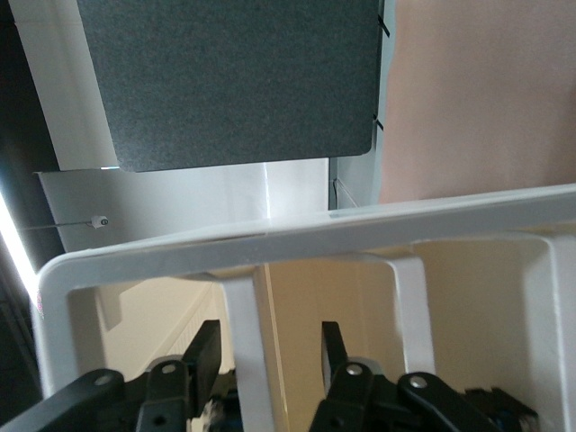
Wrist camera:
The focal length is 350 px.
lens-to-point at (463,259) distance: 7 inches.
lens-to-point at (208,256) distance: 5 inches.
lens-to-point at (450,207) distance: 5 inches.
lens-to-point at (281,220) distance: 6 inches.
lens-to-point at (431,72) distance: 16 inches.
lens-to-point at (88,325) distance: 5 inches.
the point at (88,325) to the point at (281,220) dist: 3 inches.
the point at (199,367) camera distance: 5 inches.
